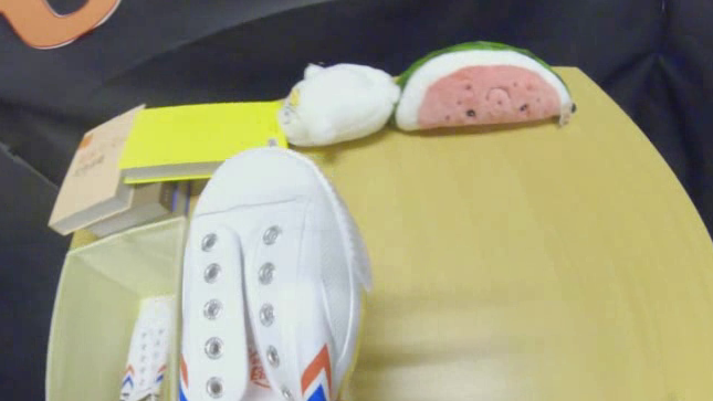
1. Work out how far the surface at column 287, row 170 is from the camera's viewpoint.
Close to 158 millimeters.
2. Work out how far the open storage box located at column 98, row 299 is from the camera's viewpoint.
Close to 335 millimeters.
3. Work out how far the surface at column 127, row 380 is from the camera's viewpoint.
Close to 315 millimeters.
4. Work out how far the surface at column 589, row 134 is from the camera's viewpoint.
Close to 538 millimeters.
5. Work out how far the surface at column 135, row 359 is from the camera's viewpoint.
Close to 338 millimeters.
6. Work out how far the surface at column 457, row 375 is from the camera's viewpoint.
Close to 315 millimeters.
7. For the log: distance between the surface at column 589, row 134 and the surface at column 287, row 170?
Just about 609 millimeters.
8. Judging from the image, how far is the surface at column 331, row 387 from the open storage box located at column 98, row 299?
Somewhere around 379 millimeters.
